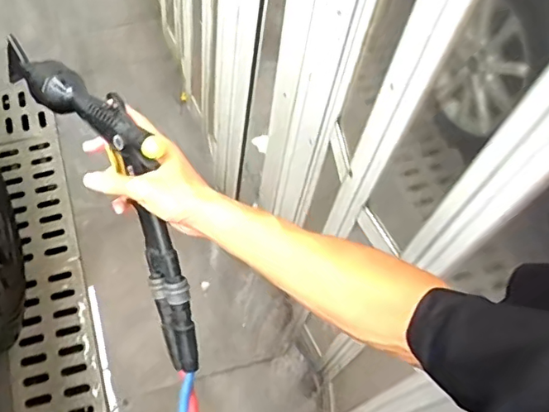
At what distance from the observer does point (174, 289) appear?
0.557 meters

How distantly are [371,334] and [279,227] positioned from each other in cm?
12.4

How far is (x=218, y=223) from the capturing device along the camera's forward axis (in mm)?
505

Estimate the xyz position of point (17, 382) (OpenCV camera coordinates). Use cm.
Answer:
(-70.7, 48.8, 138.4)

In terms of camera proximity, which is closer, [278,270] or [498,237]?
[278,270]

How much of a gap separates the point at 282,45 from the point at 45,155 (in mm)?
1084

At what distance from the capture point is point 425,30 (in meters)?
0.612

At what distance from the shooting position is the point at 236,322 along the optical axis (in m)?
1.570

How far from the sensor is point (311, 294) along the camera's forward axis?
49.2cm

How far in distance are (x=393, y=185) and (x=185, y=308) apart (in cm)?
137.8

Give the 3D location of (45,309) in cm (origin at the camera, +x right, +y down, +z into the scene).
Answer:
(-68.2, 30.8, 151.4)

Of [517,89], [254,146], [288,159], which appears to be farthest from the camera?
[254,146]

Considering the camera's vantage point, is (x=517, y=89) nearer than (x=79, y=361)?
No

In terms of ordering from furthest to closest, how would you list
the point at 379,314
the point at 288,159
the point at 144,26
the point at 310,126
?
the point at 144,26 → the point at 288,159 → the point at 310,126 → the point at 379,314

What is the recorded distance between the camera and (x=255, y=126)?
5.917 feet

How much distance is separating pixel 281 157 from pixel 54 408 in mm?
920

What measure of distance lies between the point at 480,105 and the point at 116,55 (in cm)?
139.6

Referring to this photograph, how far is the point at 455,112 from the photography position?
1.904 meters

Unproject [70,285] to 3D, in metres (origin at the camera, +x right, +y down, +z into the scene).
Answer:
(-0.624, 0.245, 1.565)

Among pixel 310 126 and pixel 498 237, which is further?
pixel 310 126

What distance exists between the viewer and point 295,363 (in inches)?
60.77

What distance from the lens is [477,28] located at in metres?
1.725

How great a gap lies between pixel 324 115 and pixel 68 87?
0.551 m
